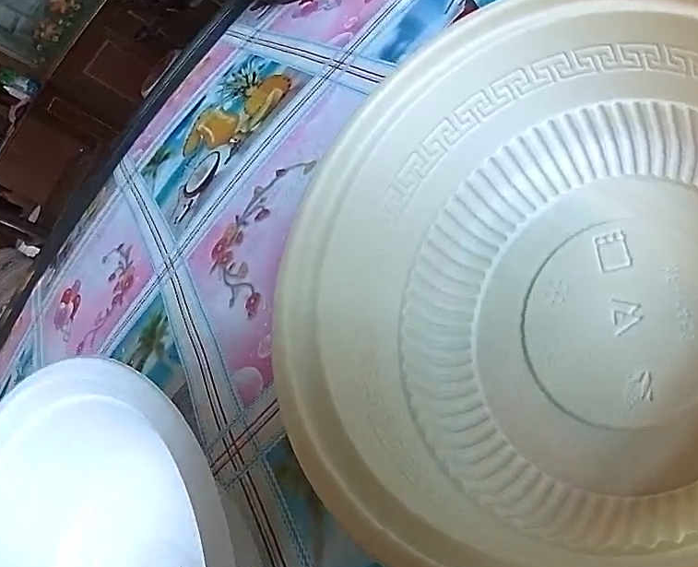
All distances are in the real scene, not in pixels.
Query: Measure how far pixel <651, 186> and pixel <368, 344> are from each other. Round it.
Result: Estimated: 0.09 metres.
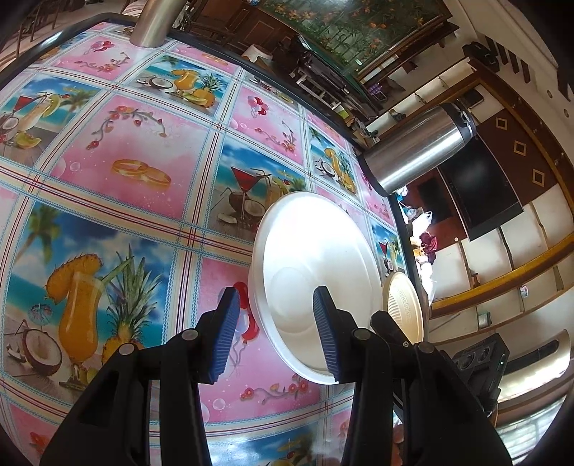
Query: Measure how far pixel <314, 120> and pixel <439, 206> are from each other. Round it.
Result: Estimated: 2.23 metres.
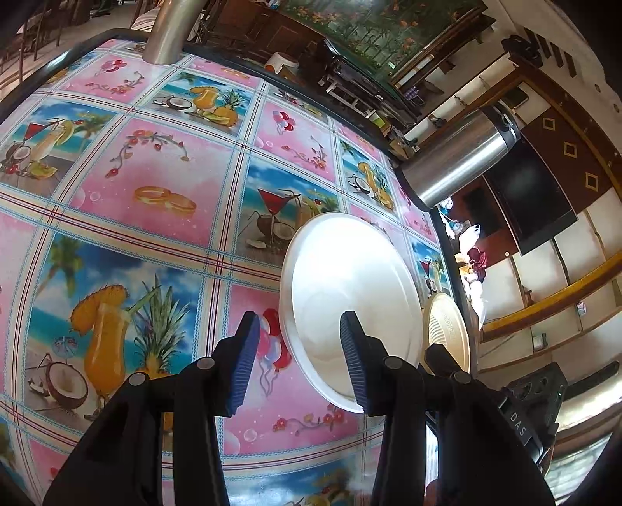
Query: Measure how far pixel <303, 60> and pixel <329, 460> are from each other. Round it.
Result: Estimated: 2.67 metres.
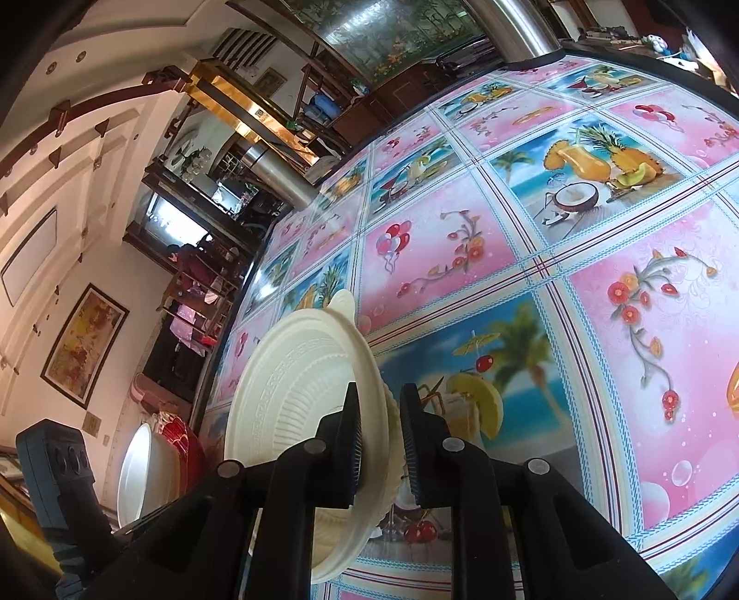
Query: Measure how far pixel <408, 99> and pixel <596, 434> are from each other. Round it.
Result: Estimated: 3.31 metres.
